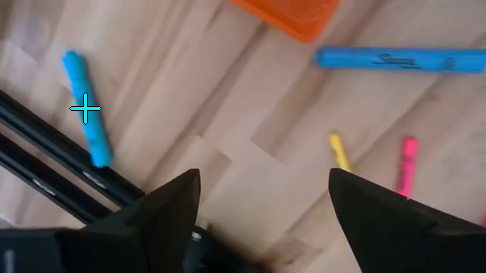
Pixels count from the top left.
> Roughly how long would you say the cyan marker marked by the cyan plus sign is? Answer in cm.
12.2 centimeters
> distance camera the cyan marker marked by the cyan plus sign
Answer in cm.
25.0 centimeters
